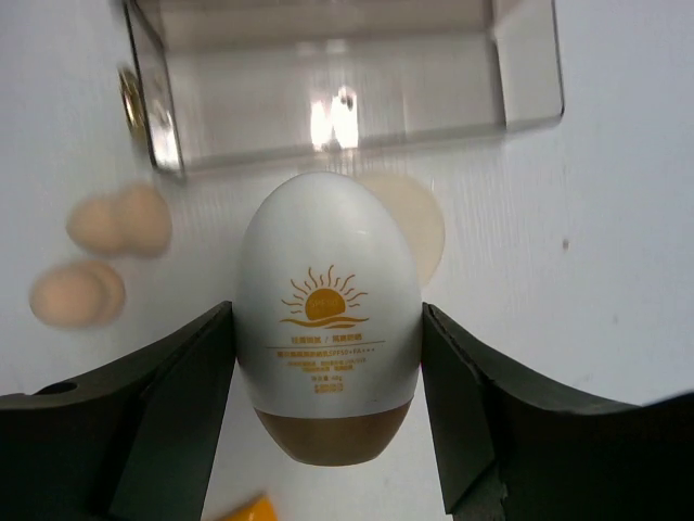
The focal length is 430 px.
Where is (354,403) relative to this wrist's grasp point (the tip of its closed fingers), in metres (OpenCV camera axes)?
(0.008, 0.024, -0.023)

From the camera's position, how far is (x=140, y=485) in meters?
0.08

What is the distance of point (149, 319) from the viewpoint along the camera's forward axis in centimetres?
26.7

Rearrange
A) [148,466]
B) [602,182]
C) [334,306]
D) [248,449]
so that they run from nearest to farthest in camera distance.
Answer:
[148,466] < [334,306] < [248,449] < [602,182]

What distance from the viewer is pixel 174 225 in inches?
10.45

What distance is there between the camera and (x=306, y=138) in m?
0.28

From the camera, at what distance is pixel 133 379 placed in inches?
3.20

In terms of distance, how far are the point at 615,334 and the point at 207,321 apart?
0.32 m

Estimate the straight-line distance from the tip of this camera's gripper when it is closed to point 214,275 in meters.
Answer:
0.15

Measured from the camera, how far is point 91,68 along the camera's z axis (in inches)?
9.88

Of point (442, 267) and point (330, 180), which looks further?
point (442, 267)

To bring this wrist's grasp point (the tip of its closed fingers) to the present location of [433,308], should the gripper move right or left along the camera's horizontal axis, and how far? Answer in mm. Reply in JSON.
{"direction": "right", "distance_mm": 35}

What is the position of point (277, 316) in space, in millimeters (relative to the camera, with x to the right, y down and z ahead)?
(-20, 14, 123)

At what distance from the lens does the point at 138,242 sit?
23.5 cm

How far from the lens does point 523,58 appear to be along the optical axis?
0.29 meters

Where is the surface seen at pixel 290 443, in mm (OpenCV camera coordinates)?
(-18, 57, 136)

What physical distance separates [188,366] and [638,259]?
34.6 centimetres

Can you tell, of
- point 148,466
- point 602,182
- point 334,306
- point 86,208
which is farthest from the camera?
point 602,182

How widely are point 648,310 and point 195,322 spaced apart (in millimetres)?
348

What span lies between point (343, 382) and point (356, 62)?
0.23m

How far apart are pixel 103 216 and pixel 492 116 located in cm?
25.5

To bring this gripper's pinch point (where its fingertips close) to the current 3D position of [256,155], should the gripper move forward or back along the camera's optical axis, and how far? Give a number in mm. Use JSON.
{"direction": "forward", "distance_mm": 121}

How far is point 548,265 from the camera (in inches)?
12.24

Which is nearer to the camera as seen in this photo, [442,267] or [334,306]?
[334,306]

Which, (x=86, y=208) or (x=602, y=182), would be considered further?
(x=602, y=182)

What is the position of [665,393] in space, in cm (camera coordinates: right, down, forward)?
(25.6, 10.2, 33.8)

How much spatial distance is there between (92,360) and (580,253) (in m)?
0.34
